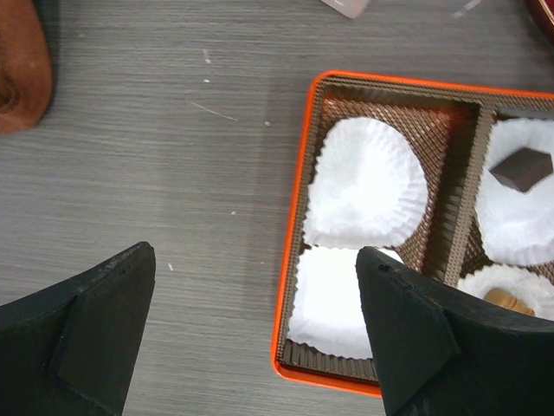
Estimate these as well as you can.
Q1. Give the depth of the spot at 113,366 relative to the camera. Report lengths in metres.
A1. 0.106 m

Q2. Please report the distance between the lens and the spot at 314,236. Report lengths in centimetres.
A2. 27.2 cm

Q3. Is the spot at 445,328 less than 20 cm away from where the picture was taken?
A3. Yes

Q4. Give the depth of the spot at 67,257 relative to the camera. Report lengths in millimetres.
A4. 306 mm

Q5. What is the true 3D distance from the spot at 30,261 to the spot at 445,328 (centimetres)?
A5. 33.8 cm

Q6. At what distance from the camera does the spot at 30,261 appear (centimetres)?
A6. 31.0 cm

